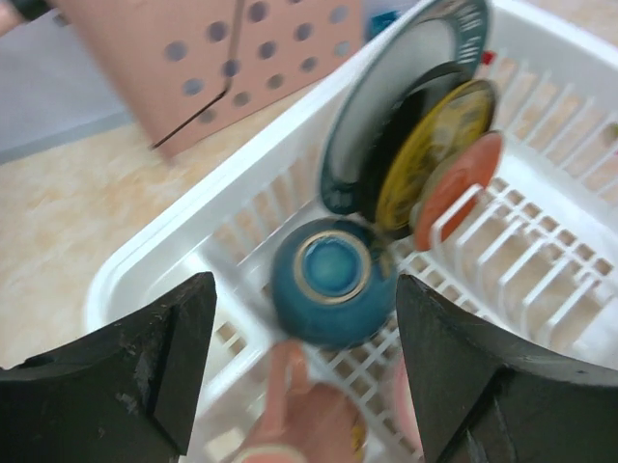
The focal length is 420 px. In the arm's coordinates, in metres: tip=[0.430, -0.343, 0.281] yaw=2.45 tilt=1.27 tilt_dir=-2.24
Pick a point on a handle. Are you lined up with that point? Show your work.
Handle: at (288, 354)
Spot straight below the gripper: (321, 359)
Offset right in the picture ≈ -0.020 m
Offset up in the picture ≈ -0.005 m
Picture right, in the arm's axes = (cos(yaw), sin(yaw)) = (cos(2.45), sin(2.45)) = (-0.770, 0.638)
Picture up, in the arm's axes = (-sin(yaw), cos(yaw)) = (-0.638, -0.770)
Move = offset right × picture right + offset up × picture up = -0.020 × (-0.770, 0.638) + (-0.005) × (-0.638, -0.770) = (0.019, -0.009) m
New position = tip + move = (0.430, -0.343) + (0.019, -0.009) = (0.449, -0.352) m
Length of the move = √(0.019² + (-0.009)²) = 0.021 m
Lined up (within 0.02 m)? 0.021 ≥ 0.02, so no
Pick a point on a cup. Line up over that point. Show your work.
Cup: at (308, 429)
Spot straight below the gripper: (321, 359)
Offset right in the picture ≈ -0.006 m
Offset up in the picture ≈ -0.053 m
Picture right, in the arm's axes = (cos(yaw), sin(yaw)) = (cos(2.45), sin(2.45)) = (-0.770, 0.638)
Picture up, in the arm's axes = (-sin(yaw), cos(yaw)) = (-0.638, -0.770)
Move = offset right × picture right + offset up × picture up = -0.006 × (-0.770, 0.638) + (-0.053) × (-0.638, -0.770) = (0.038, 0.037) m
New position = tip + move = (0.430, -0.343) + (0.038, 0.037) = (0.468, -0.306) m
Length of the move = √(0.038² + 0.037²) = 0.053 m
Lined up to begin with (within 0.02 m)? 0.053 ≥ 0.02, so no
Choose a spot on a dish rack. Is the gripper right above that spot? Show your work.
Dish rack: at (603, 207)
Spot straight below the gripper: (321, 359)
Offset right in the picture ≈ 0.268 m
Offset up in the picture ≈ 0.131 m
Picture right, in the arm's axes = (cos(yaw), sin(yaw)) = (cos(2.45), sin(2.45)) = (-0.770, 0.638)
Picture up, in the arm's axes = (-sin(yaw), cos(yaw)) = (-0.638, -0.770)
Move = offset right × picture right + offset up × picture up = 0.268 × (-0.770, 0.638) + 0.131 × (-0.638, -0.770) = (-0.290, 0.070) m
New position = tip + move = (0.430, -0.343) + (-0.290, 0.070) = (0.140, -0.273) m
Length of the move = √((-0.290)² + 0.070²) = 0.298 m
Lined up (within 0.02 m)? 0.298 ≥ 0.02, so no
